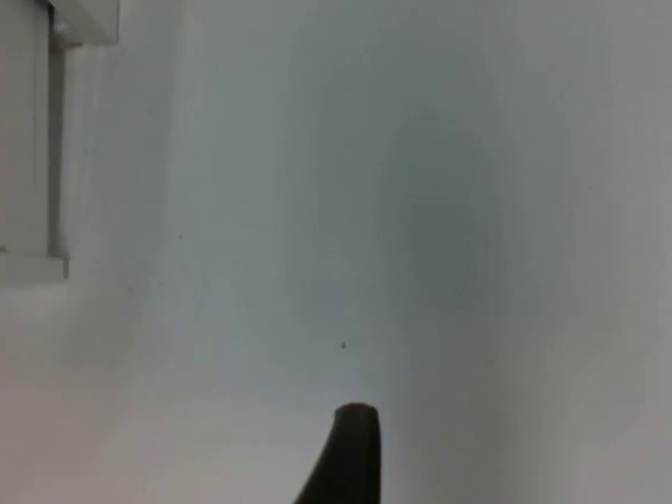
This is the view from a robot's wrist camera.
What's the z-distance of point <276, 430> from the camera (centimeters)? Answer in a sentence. Seen from the camera, point <276, 430> lies at a depth of 34.7 cm.
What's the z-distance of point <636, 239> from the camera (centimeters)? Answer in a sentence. Seen from the camera, point <636, 239> lies at a depth of 35.2 cm.
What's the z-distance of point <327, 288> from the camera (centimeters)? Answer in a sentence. Seen from the camera, point <327, 288> lies at a depth of 35.8 cm.
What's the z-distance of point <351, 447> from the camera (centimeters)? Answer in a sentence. Seen from the camera, point <351, 447> lies at a depth of 9.9 cm.
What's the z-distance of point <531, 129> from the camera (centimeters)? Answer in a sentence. Seen from the camera, point <531, 129> lies at a depth of 36.6 cm.
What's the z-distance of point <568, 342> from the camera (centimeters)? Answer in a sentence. Seen from the camera, point <568, 342> lies at a depth of 34.6 cm.
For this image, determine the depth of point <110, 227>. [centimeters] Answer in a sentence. Point <110, 227> is at a depth of 37.1 cm.
